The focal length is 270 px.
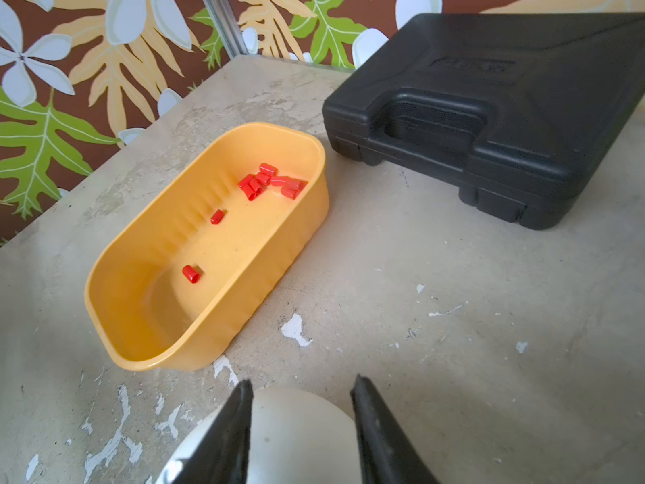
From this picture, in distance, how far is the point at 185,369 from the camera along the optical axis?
0.706ft

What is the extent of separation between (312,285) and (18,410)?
346mm

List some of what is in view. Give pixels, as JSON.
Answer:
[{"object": "dome", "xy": [294, 423]}]

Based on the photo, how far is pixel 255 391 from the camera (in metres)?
0.111

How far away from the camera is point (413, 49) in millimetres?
301

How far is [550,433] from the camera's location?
0.167 meters

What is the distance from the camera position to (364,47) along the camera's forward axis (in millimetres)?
442

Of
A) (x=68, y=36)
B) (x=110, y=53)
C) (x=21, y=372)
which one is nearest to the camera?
(x=21, y=372)

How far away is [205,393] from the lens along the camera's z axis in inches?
8.98

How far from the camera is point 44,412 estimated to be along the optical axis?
260 millimetres

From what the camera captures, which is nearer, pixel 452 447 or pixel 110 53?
pixel 452 447

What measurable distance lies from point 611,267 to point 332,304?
0.199m

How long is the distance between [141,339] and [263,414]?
0.666 ft

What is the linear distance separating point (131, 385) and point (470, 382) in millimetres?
294

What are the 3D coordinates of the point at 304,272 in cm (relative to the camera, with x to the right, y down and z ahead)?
(-1.9, 2.8, 26.5)

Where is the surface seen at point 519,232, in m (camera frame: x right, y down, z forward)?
(0.159, -0.007, 0.234)

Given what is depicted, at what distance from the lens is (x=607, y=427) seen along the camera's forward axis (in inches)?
6.44

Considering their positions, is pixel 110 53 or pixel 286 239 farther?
pixel 110 53
